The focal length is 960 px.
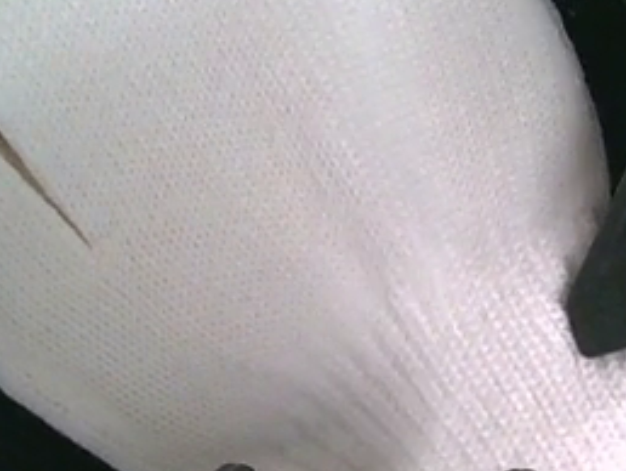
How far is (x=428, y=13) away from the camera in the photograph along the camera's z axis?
0.611 feet

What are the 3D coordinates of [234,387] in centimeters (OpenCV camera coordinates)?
(-1.5, 2.9, 17.8)

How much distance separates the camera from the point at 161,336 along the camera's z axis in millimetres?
178

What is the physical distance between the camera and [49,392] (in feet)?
0.587

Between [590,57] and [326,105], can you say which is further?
[590,57]

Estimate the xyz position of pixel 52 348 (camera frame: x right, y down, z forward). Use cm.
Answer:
(-4.8, 2.1, 17.8)

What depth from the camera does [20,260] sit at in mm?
177

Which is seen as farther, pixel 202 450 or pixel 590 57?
pixel 590 57

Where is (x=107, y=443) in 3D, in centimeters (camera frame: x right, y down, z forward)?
(-3.9, 3.9, 18.0)

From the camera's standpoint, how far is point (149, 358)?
0.585 ft

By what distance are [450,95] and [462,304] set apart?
0.040 metres

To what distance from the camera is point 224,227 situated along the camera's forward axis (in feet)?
0.590

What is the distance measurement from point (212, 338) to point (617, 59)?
0.106m

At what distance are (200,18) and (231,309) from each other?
0.053m

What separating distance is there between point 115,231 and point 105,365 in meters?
0.025

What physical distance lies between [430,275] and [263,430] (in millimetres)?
43

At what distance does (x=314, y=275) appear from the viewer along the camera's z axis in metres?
0.179

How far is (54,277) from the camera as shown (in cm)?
17.8

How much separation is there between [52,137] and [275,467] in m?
0.074

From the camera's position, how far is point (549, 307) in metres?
0.179
